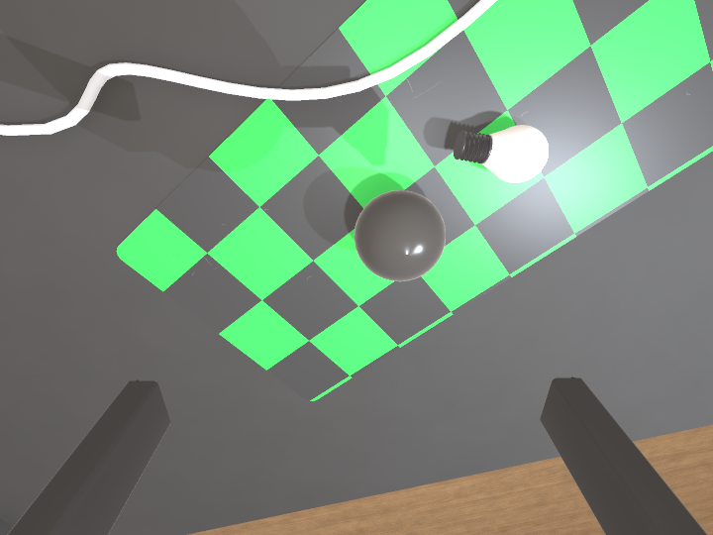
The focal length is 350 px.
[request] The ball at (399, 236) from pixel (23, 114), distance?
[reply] 9.1 inches
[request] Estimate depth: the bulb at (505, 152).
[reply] 7.9 inches
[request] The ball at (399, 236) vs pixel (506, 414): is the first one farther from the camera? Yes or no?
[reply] no
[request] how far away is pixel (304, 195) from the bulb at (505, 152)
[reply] 4.9 inches
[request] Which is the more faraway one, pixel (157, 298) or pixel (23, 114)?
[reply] pixel (157, 298)
